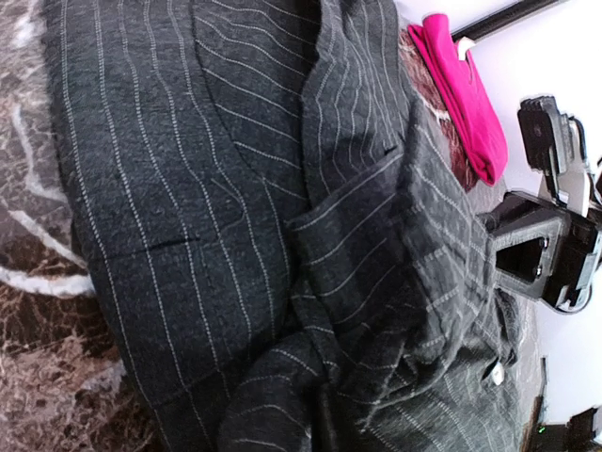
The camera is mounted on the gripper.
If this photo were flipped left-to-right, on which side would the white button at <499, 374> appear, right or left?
left
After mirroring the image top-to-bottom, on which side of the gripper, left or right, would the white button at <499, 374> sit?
right
